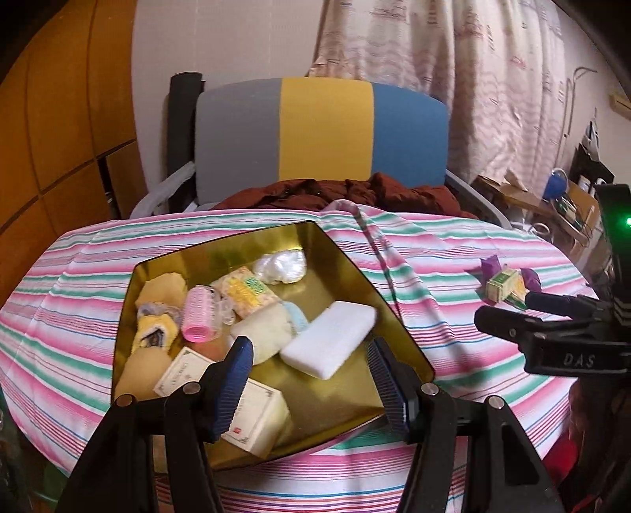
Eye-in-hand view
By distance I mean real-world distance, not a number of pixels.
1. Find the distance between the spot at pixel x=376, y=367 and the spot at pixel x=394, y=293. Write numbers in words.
Nine inches.
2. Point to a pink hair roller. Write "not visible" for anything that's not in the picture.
x=199, y=314
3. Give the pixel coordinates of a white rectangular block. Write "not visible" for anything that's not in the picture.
x=329, y=339
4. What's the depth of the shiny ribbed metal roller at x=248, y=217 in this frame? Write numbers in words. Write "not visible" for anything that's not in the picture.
not visible
